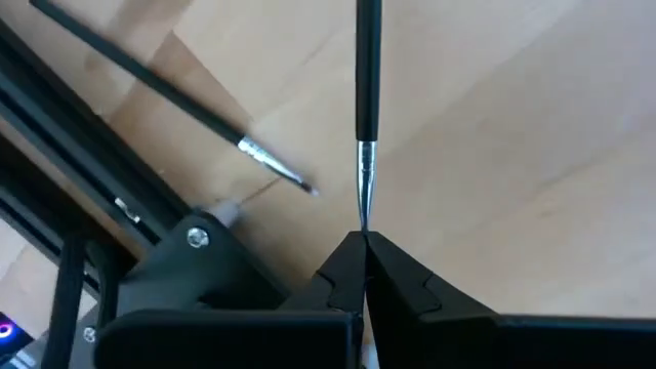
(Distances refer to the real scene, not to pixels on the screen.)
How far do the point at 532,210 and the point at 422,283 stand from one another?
8.6 cm

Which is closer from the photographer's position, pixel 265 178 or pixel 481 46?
pixel 481 46

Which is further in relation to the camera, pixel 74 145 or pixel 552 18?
pixel 74 145

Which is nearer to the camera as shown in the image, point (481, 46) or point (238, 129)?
point (481, 46)

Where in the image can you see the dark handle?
[366,51]

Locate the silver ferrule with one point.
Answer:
(365, 168)

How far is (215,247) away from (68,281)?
64mm

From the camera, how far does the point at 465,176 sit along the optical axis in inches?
5.14

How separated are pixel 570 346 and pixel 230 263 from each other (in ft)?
0.421

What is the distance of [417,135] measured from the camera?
129 millimetres

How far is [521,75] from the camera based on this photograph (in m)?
0.113

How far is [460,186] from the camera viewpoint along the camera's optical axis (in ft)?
0.435

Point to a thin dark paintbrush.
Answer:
(366, 92)

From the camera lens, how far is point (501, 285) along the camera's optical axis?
146mm

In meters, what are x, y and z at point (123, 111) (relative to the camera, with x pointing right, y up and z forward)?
(-0.096, 0.035, 0.152)

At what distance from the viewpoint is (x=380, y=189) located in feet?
0.460

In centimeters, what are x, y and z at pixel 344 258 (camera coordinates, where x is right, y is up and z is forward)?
(0.3, -1.8, 8.3)

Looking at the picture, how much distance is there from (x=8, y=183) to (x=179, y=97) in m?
0.103

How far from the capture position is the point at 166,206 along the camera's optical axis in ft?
0.506

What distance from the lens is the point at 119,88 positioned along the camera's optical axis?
0.486 ft
